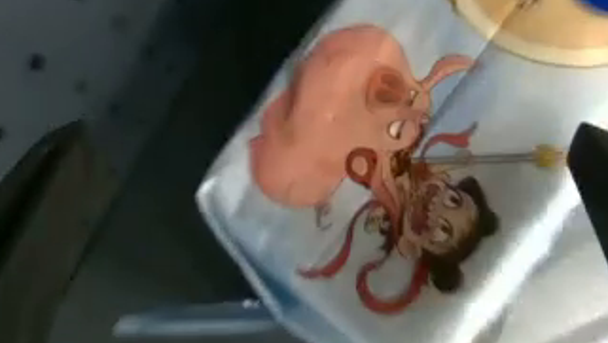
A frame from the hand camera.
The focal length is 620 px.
(1) Is it pixel 398,158 or pixel 152,146 that's farther from the camera?
Solution: Pixel 152,146 is the more distant one.
(2) Which lies at a shorter distance from the camera: pixel 605,177 or pixel 120,294?
Solution: Pixel 605,177 is the nearer one.
(3) Is pixel 550,298 nearer to the camera than pixel 402,129, or the other way round?
Solution: Should be pixel 402,129.
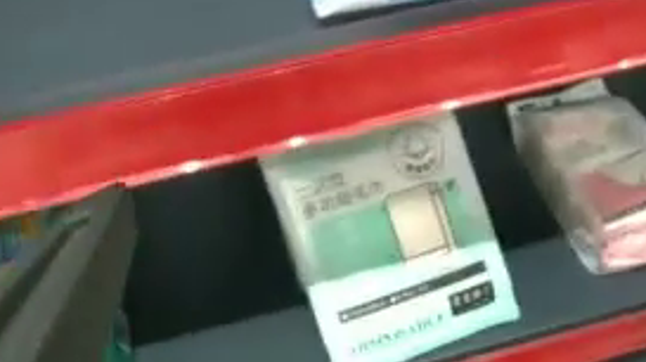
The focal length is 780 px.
(4) Is it pixel 640,169 or pixel 185,105 that's farther from the camera?
Solution: Pixel 640,169 is the more distant one.
(5) Which lies at a shorter distance from the camera: pixel 48,176 or pixel 521,249?
Solution: Pixel 48,176 is the nearer one.
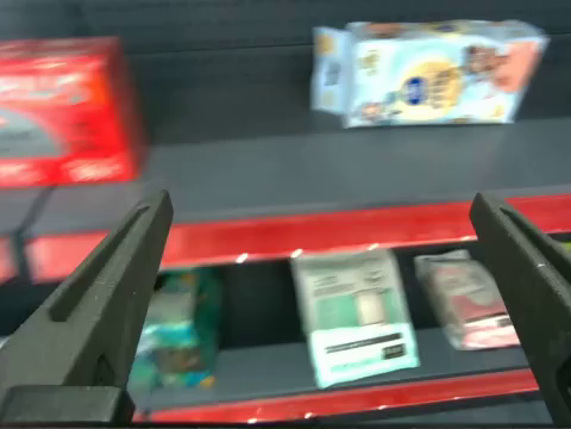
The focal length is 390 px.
(6) Is it pixel 420,262 or pixel 205,280 that's farther from the camera?
Solution: Pixel 420,262 is the more distant one.
(7) Which lies at a shorter distance from the camera: pixel 91,228 or pixel 516,377?
Solution: Pixel 91,228 is the nearer one.
